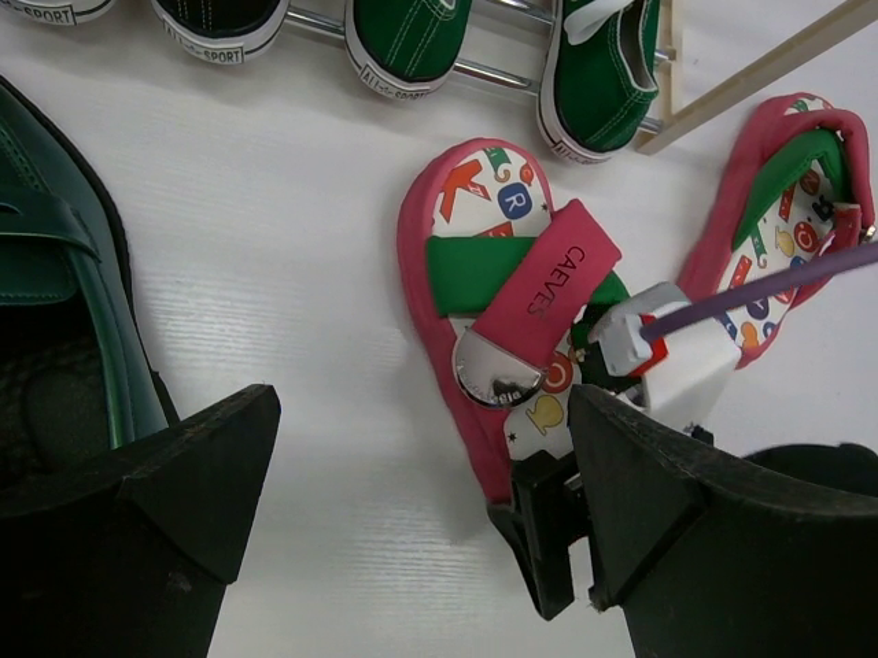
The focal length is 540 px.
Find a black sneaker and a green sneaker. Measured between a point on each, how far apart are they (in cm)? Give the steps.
Black sneaker: pixel (221, 30), depth ≈ 25.8 cm
Green sneaker: pixel (404, 41), depth ≈ 27.2 cm
Gap in the image plane ≈ 8.8 cm
Depth gap = 27.2 - 25.8 = 1.4 cm
Distance = sqrt(gap in the image plane^2 + depth gap^2) = sqrt(8.8^2 + 1.4^2) = 8.9 cm
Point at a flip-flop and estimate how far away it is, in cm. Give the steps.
Pixel: (501, 267)
Edges: (426, 345), (611, 272)
Size in pixels = sqrt((611 - 426)^2 + (345 - 272)^2) = 199 px
Physical size ≈ 11.2 cm
Depth = focal length * physical size / size in pixels = 540 * 11.2 / 199 = 30.4 cm
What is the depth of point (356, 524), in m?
0.315
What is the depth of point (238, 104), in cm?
31.6
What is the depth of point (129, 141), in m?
0.294
